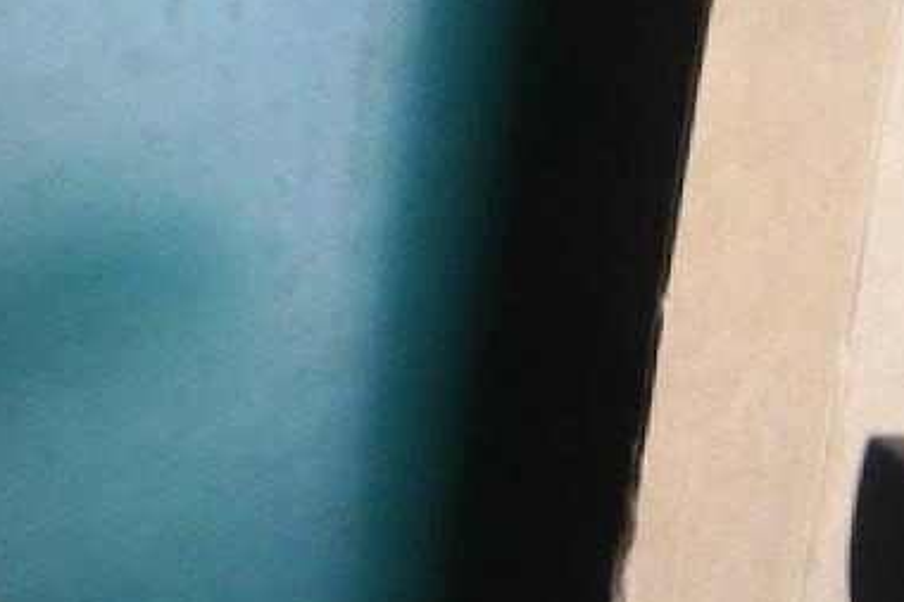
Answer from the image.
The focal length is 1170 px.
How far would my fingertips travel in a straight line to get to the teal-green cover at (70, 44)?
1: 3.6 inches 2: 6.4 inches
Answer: 1
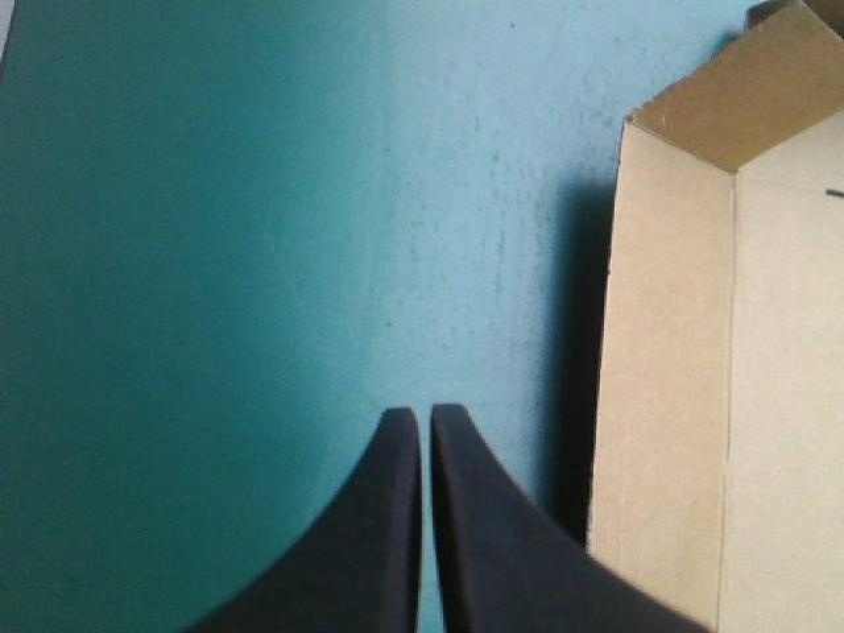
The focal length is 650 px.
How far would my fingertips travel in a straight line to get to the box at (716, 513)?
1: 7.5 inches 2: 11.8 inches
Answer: 2
